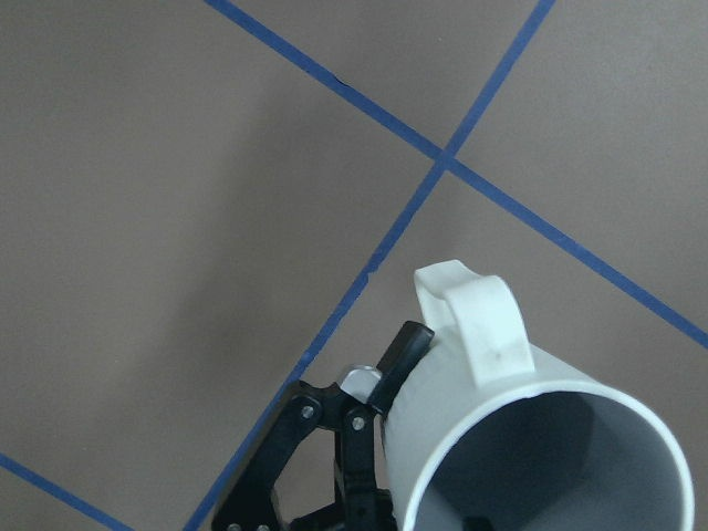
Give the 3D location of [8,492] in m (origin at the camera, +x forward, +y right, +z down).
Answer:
(0.420, -0.285, 0.185)

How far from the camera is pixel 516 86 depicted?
37.7cm

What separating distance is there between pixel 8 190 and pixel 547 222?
406 millimetres

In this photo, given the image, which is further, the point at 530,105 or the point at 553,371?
the point at 530,105

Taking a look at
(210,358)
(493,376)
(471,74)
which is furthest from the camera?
(210,358)

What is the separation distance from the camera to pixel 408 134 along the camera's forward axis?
0.38m

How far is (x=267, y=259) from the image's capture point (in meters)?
0.39

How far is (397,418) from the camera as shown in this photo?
0.632 ft

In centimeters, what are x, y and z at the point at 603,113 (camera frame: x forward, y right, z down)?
(38.0, 18.4, -11.5)

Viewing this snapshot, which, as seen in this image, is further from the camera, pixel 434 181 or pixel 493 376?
pixel 434 181

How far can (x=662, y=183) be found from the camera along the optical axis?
389 millimetres

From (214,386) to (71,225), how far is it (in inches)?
6.45

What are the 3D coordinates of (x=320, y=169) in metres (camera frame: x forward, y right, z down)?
(0.384, -0.026, -0.074)

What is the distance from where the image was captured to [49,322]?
0.40 meters

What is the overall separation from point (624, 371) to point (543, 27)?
10.68 inches

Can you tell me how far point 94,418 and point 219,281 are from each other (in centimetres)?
15.2

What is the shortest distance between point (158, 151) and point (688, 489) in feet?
1.21

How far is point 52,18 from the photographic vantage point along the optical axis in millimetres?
366

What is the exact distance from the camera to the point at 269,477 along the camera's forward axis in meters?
0.19

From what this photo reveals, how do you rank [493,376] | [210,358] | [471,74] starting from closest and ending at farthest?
[493,376] → [471,74] → [210,358]

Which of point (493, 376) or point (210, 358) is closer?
point (493, 376)

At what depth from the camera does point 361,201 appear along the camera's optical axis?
38.8cm

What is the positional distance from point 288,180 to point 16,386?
27.1 cm
